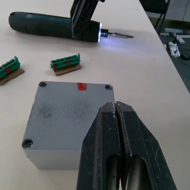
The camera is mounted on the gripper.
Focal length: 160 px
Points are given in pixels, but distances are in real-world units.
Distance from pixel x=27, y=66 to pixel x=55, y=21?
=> About 0.100 m, straight-line.
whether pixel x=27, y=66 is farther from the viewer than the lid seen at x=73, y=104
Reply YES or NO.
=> YES
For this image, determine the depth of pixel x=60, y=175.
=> Approximately 0.151 m.
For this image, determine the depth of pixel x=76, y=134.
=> 0.122 m.
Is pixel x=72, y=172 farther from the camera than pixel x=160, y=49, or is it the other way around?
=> Pixel x=160, y=49, it's more distant.
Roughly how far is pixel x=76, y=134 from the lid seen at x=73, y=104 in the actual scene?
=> I'd say 0.030 m.
